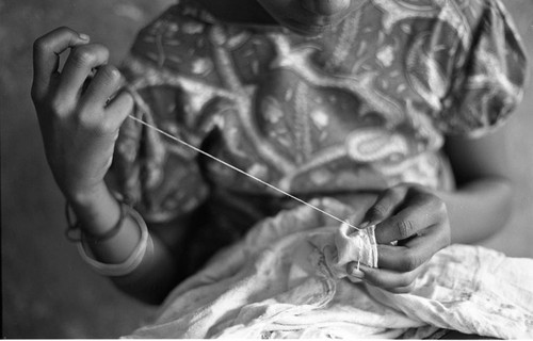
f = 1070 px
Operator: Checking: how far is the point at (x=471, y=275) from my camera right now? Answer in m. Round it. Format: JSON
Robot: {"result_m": 0.87}
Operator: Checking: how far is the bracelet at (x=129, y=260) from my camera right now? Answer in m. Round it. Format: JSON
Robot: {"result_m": 0.95}
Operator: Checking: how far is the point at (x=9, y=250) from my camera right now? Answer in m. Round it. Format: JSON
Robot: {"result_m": 1.00}
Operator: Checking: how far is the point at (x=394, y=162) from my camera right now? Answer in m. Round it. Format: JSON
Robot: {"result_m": 0.99}
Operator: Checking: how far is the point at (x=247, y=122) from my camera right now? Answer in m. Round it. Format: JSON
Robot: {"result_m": 0.97}
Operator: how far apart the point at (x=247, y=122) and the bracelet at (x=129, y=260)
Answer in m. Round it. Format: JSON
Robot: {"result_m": 0.16}
